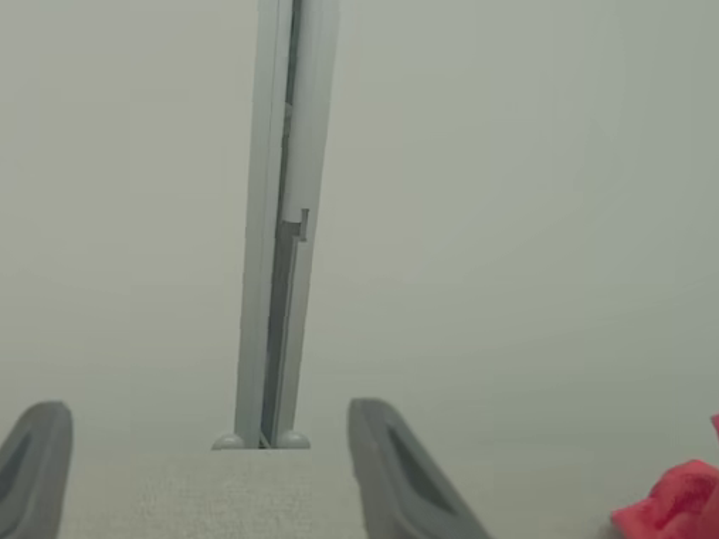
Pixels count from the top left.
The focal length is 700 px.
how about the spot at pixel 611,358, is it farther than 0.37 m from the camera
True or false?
true

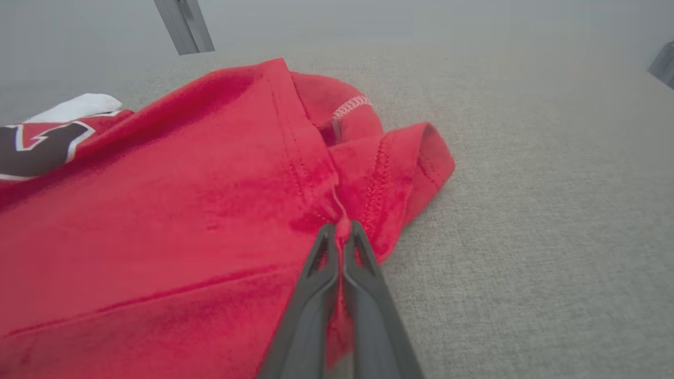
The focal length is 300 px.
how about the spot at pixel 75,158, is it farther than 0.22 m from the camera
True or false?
false

